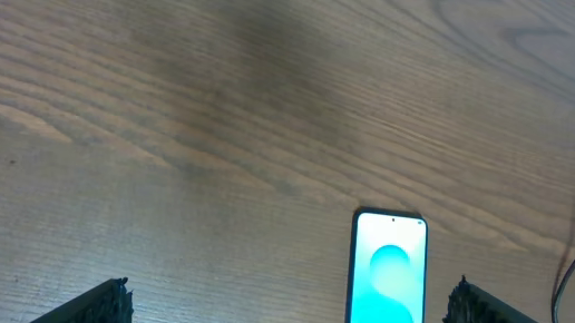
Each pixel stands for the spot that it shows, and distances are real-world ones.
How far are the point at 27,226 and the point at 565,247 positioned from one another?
0.52 meters

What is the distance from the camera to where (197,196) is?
291 mm

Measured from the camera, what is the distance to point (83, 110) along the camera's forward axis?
0.909 ft

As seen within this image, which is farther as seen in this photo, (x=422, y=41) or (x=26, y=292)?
(x=422, y=41)

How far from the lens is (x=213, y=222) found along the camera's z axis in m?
0.29

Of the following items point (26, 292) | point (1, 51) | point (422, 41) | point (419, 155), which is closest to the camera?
point (26, 292)

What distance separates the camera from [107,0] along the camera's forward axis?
297 millimetres

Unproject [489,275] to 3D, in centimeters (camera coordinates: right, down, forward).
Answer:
(20.7, 11.7, 36.1)

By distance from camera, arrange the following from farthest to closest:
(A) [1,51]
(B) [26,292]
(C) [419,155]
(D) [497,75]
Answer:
(D) [497,75] → (C) [419,155] → (A) [1,51] → (B) [26,292]

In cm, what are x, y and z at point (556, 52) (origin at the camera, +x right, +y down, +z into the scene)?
(33.7, -13.6, 44.9)

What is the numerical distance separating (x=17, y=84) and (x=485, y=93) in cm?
44.0

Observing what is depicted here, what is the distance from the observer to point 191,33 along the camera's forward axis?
313 mm

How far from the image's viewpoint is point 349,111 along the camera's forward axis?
13.58 inches

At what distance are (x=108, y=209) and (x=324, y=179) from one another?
0.581 feet

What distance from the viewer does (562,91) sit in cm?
44.0

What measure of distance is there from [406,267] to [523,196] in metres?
0.18

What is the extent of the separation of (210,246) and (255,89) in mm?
139

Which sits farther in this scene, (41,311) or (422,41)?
(422,41)

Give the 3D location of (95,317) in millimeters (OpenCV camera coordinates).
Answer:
(-42, 34, 78)

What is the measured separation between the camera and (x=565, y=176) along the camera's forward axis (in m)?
0.42

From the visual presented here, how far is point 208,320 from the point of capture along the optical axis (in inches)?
10.89

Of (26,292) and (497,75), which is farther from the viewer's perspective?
(497,75)

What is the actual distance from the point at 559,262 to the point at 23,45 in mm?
553
